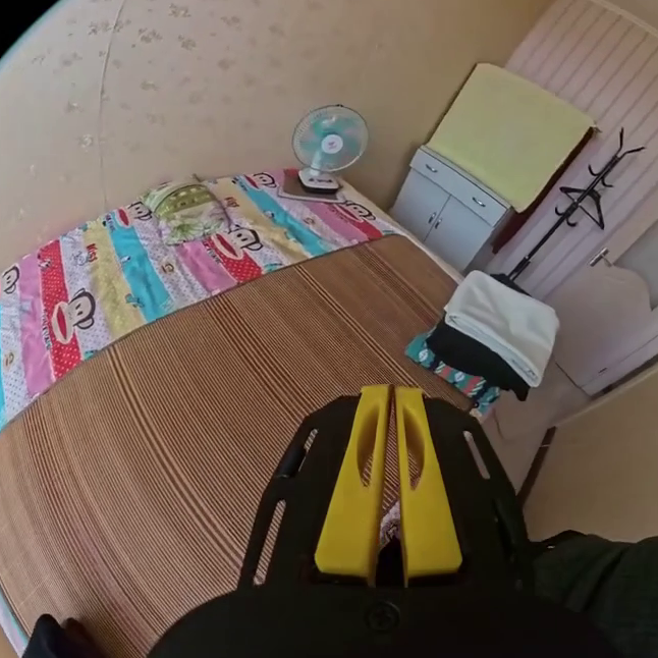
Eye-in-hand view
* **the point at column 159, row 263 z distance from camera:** 0.9 m
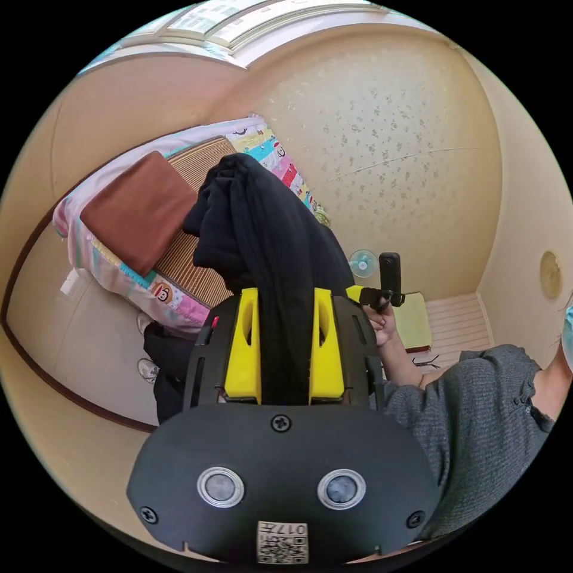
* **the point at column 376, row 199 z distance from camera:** 1.5 m
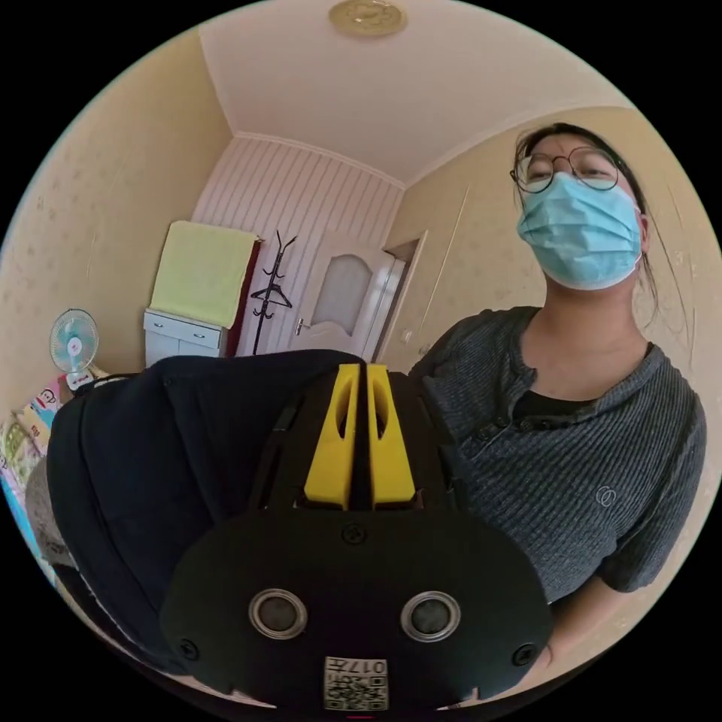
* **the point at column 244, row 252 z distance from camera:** 1.5 m
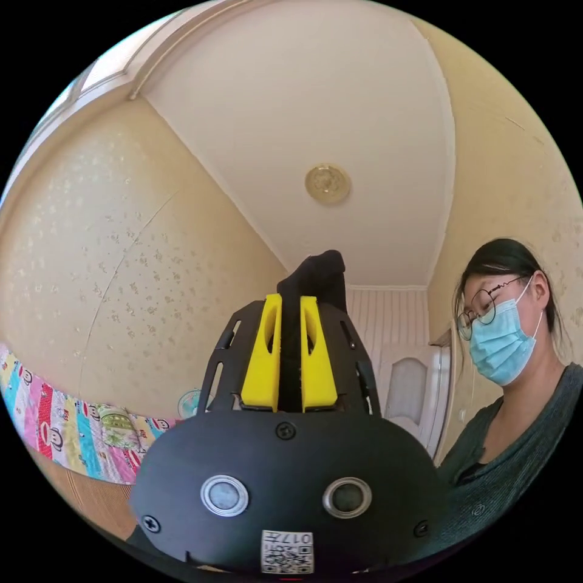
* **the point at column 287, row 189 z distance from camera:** 1.6 m
